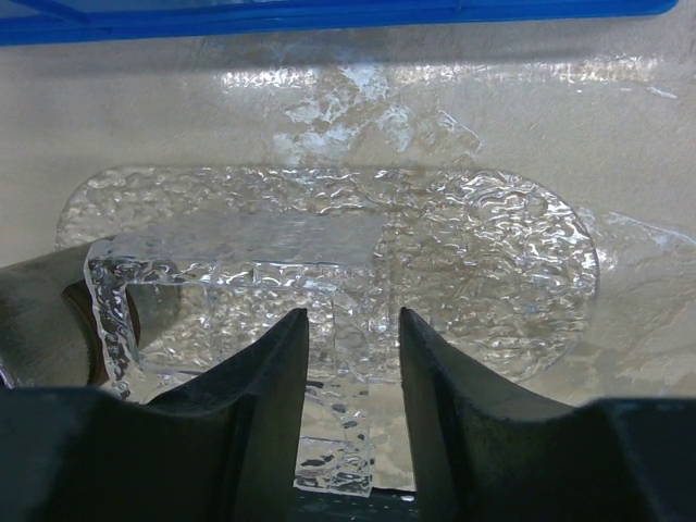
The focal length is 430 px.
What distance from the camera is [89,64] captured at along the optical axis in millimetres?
214

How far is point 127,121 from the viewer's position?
220 millimetres

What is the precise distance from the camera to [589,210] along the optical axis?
19.9 cm

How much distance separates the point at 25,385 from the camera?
141 millimetres

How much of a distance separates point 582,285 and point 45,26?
0.28 m

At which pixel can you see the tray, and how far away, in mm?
[489,262], 213 mm

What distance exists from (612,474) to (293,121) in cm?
20.3

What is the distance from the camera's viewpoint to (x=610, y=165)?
0.19 metres

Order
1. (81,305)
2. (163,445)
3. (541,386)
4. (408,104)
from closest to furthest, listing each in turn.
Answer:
(163,445) < (81,305) < (408,104) < (541,386)

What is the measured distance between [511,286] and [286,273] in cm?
12.7

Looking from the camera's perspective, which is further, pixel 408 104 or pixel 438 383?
pixel 408 104

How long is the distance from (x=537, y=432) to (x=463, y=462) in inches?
0.83

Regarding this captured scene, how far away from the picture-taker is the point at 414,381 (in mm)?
106

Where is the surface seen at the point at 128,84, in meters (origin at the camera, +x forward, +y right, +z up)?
(0.214, -0.115, 0.093)

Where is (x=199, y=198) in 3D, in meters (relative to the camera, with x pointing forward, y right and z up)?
(0.226, -0.083, 0.037)

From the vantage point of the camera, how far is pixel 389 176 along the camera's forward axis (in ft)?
0.68

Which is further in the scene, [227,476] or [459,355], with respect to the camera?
[459,355]

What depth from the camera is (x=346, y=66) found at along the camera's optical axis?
197 millimetres
